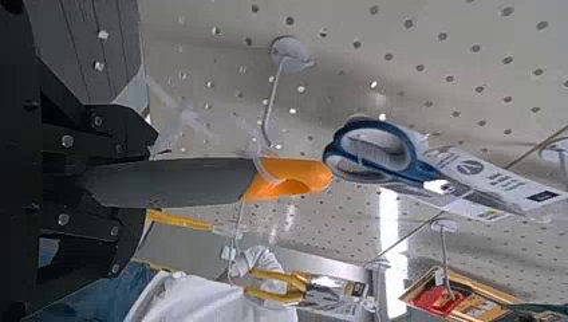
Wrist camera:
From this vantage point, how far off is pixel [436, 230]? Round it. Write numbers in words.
Forty-three centimetres
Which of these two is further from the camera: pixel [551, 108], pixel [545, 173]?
Pixel [545, 173]
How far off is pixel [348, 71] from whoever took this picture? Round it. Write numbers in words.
Twenty-six centimetres
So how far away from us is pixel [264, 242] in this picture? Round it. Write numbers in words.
Fifty-five centimetres
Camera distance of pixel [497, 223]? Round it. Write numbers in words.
Forty centimetres
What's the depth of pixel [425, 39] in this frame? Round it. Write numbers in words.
Twenty-three centimetres
